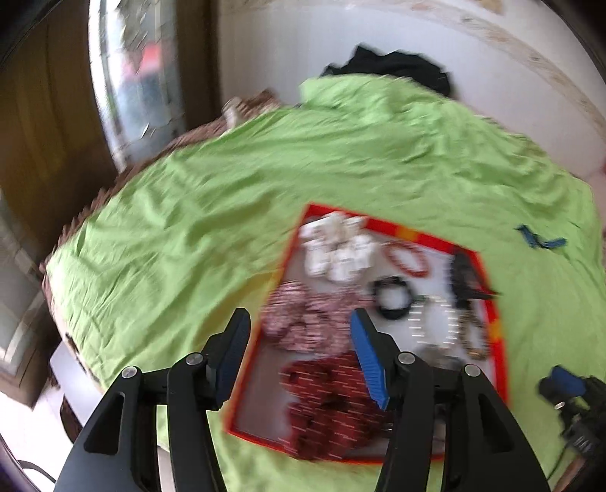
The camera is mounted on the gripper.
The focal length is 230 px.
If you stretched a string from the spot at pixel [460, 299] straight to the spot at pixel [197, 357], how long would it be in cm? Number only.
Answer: 27.3
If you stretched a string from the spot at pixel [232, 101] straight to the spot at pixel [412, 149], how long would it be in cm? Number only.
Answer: 49.9
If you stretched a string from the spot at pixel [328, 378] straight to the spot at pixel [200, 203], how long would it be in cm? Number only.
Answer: 26.6
